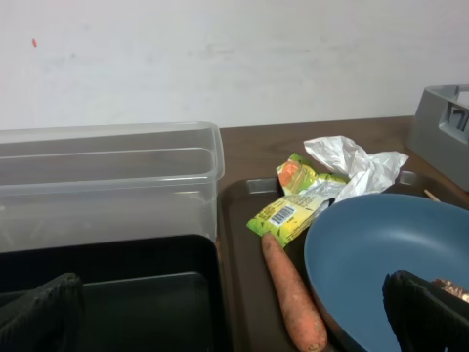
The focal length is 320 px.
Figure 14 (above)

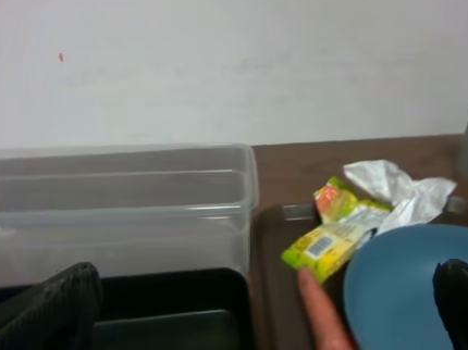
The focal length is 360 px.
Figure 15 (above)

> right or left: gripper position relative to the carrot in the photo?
left
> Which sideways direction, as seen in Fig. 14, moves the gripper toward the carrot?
right
